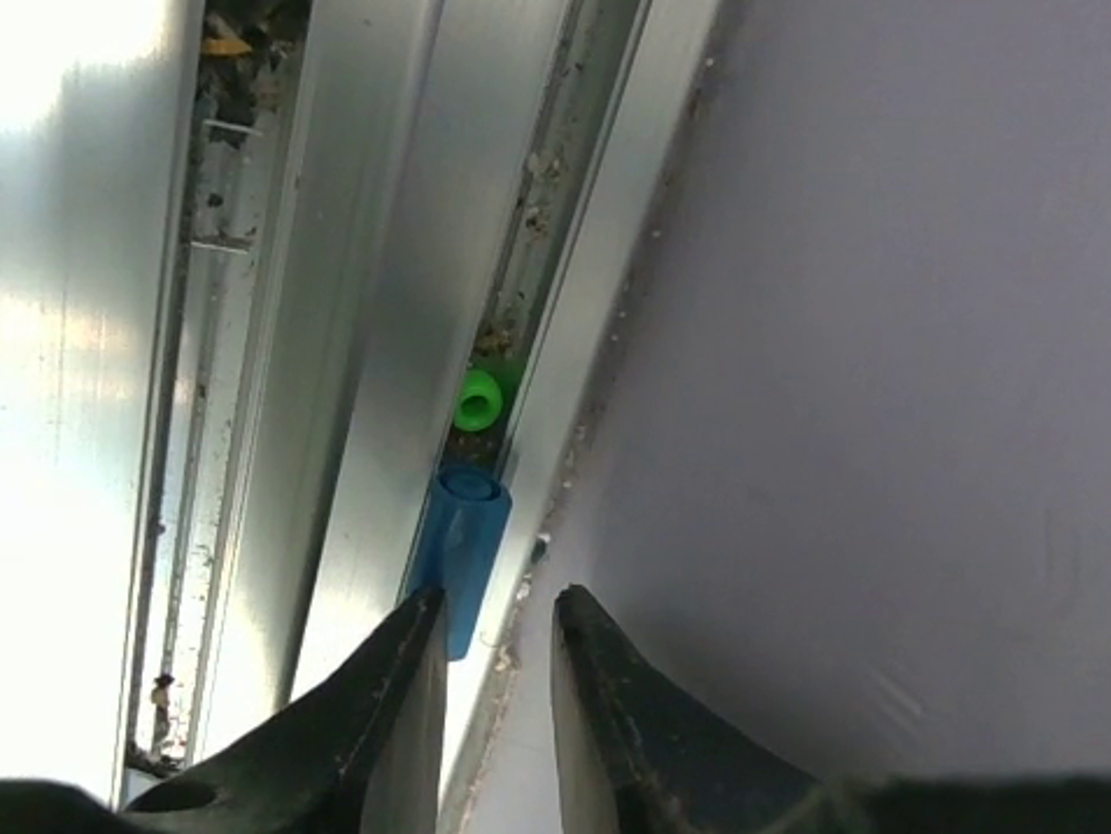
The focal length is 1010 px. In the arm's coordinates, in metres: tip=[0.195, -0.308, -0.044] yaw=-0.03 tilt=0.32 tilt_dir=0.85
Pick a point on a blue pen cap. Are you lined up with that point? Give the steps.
Blue pen cap: at (457, 550)
Going straight down, the gripper lands at: (487, 577)
Gap right in the image ≈ -0.004 m
Gap up in the image ≈ 0.007 m
Image right, in the arm's axes = (cos(yaw), sin(yaw)) = (cos(-0.03), sin(-0.03)) = (1.000, -0.030)
Image up, in the arm's axes = (-sin(yaw), cos(yaw)) = (0.030, 1.000)
Move = gap right × image right + gap up × image up = -0.004 × (1.000, -0.030) + 0.007 × (0.030, 1.000) = (-0.004, 0.007) m
New position = tip + move = (0.195, -0.308) + (-0.004, 0.007) = (0.191, -0.301) m
Length of the move = √((-0.004)² + 0.007²) = 0.008 m
Lined up (within 0.02 m)? 0.008 < 0.02, so yes
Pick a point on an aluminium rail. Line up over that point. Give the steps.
Aluminium rail: at (64, 262)
Going straight down, the gripper lands at: (487, 577)
Gap right in the image ≈ -0.042 m
Gap up in the image ≈ 0.067 m
Image right, in the arm's axes = (cos(yaw), sin(yaw)) = (cos(-0.03), sin(-0.03)) = (1.000, -0.030)
Image up, in the arm's axes = (-sin(yaw), cos(yaw)) = (0.030, 1.000)
Move = gap right × image right + gap up × image up = -0.042 × (1.000, -0.030) + 0.067 × (0.030, 1.000) = (-0.040, 0.068) m
New position = tip + move = (0.195, -0.308) + (-0.040, 0.068) = (0.155, -0.240) m
Length of the move = √((-0.040)² + 0.068²) = 0.079 m
Lined up before moving (within 0.02 m)? 0.079 ≥ 0.02, so no
